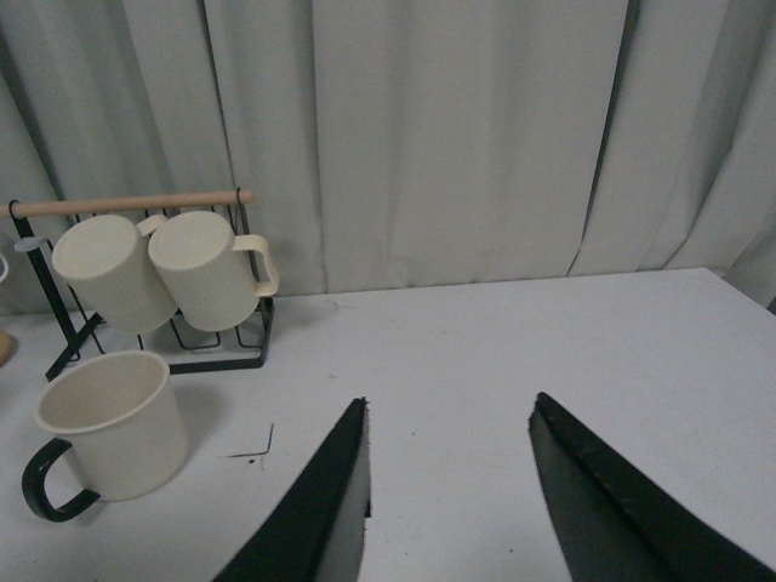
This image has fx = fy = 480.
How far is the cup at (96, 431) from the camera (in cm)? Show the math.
True size ≈ 11.0 cm
Edge pixels: (75, 368), (119, 500)
Size in the image = √((119 - 75)² + (500 - 368)²) = 139 px
Depth = focal length · true size / size in the image = 480 · 11.0 / 139 = 38.0 cm
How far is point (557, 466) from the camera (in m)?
0.084
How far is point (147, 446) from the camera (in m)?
0.360
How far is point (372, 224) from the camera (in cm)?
58.0
